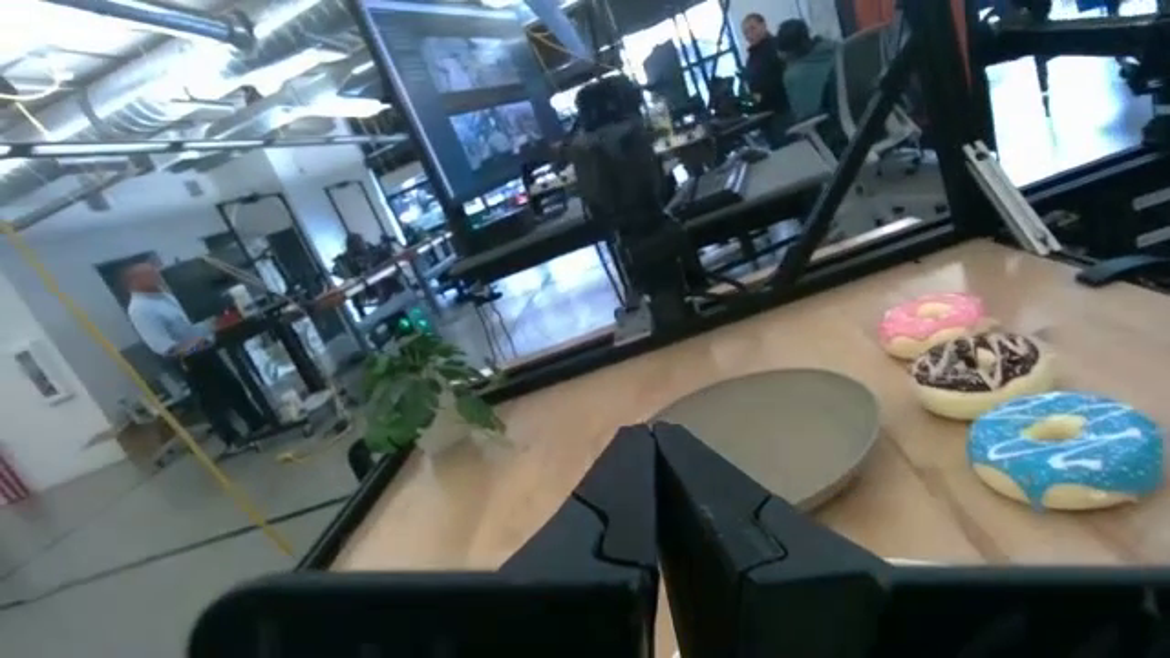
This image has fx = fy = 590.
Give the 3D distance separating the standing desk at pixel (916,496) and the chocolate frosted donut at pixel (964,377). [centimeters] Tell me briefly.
Roughly 9.6 cm.
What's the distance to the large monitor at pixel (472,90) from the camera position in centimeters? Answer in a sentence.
I'd say 126.7 cm.
